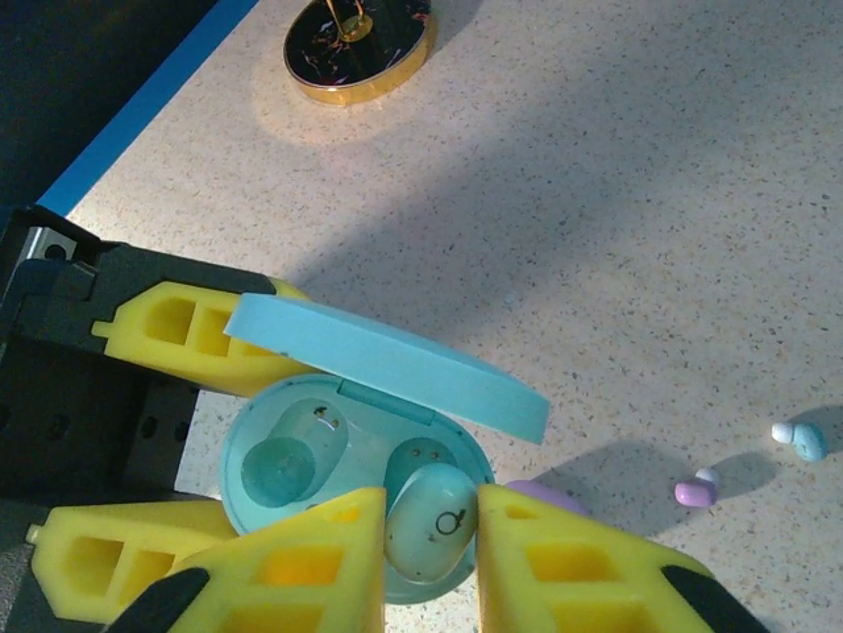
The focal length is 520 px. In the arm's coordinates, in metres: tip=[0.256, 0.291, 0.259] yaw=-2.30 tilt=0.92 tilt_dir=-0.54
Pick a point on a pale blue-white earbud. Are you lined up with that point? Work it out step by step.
Pale blue-white earbud: at (432, 521)
Going straight down, the gripper lands at: (431, 513)
Offset right in the image: about 0.002 m
Offset up in the image: about -0.002 m
Image right, in the arm's axes = (cos(yaw), sin(yaw)) = (cos(-2.30), sin(-2.30)) = (-0.666, -0.746)
Image up, in the arm's axes = (-sin(yaw), cos(yaw)) = (0.746, -0.666)
Move = offset right * image right + offset up * image up = 0.002 * (-0.666, -0.746) + (-0.002) * (0.746, -0.666) = (-0.003, 0.000) m
Target = tip + move = (0.256, 0.291) + (-0.003, 0.000) = (0.253, 0.291) m
Distance to move = sqrt((-0.003)^2 + 0.000^2) = 0.003 m
Lined up (within 0.02 m)? 0.003 < 0.02, so yes
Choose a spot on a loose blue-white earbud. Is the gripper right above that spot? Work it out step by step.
Loose blue-white earbud: at (800, 439)
Going straight down, the gripper lands at: (431, 513)
Offset right in the image: about 0.154 m
Offset up in the image: about 0.051 m
Image right, in the arm's axes = (cos(yaw), sin(yaw)) = (cos(-2.30), sin(-2.30)) = (-0.666, -0.746)
Image up, in the arm's axes = (-sin(yaw), cos(yaw)) = (0.746, -0.666)
Move = offset right * image right + offset up * image up = 0.154 * (-0.666, -0.746) + 0.051 * (0.746, -0.666) = (-0.065, -0.149) m
Target = tip + move = (0.256, 0.291) + (-0.065, -0.149) = (0.191, 0.142) m
Distance to move = sqrt((-0.065)^2 + (-0.149)^2) = 0.163 m
Lined up (within 0.02 m)? 0.163 >= 0.02, so no
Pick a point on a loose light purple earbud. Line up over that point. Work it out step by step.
Loose light purple earbud: at (693, 493)
Going straight down, the gripper lands at: (431, 513)
Offset right in the image: about 0.093 m
Offset up in the image: about 0.024 m
Image right, in the arm's axes = (cos(yaw), sin(yaw)) = (cos(-2.30), sin(-2.30)) = (-0.666, -0.746)
Image up, in the arm's axes = (-sin(yaw), cos(yaw)) = (0.746, -0.666)
Move = offset right * image right + offset up * image up = 0.093 * (-0.666, -0.746) + 0.024 * (0.746, -0.666) = (-0.044, -0.085) m
Target = tip + move = (0.256, 0.291) + (-0.044, -0.085) = (0.212, 0.206) m
Distance to move = sqrt((-0.044)^2 + (-0.085)^2) = 0.096 m
Lined up to begin with (within 0.02 m)? 0.096 >= 0.02, so no
